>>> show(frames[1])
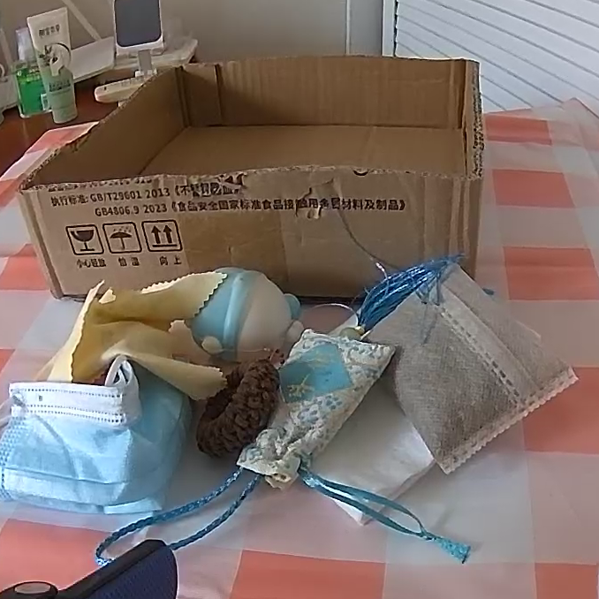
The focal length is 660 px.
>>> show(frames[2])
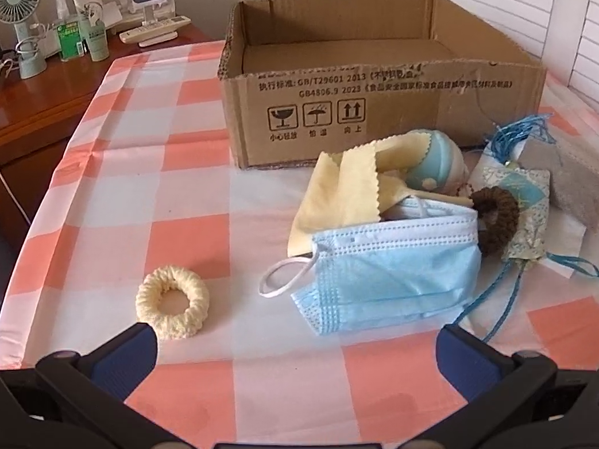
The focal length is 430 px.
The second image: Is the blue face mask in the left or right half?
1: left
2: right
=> 2: right
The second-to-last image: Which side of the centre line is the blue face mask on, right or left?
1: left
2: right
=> 1: left
